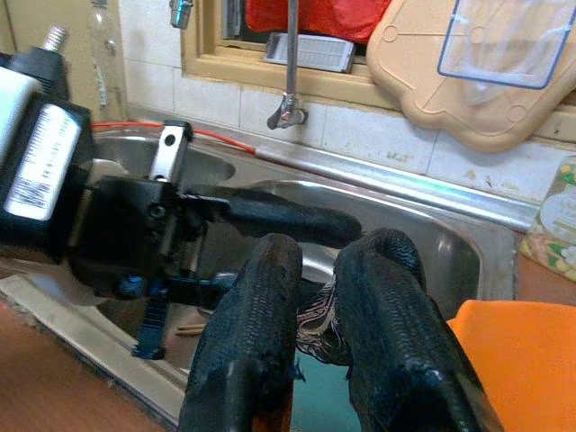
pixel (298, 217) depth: 16.7 cm.
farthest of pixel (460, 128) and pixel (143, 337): Pixel (460, 128).
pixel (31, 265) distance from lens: 13.4 cm.
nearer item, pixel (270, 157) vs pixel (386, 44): Pixel (386, 44).
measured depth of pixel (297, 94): 65.2 cm.
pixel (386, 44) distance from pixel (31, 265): 53.7 cm.
